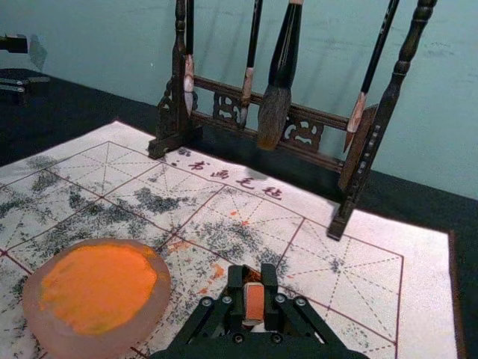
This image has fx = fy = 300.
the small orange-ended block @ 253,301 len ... 2.1 centimeters
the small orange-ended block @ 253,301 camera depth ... 14.8 centimeters
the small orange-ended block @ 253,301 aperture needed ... 1.1 centimeters
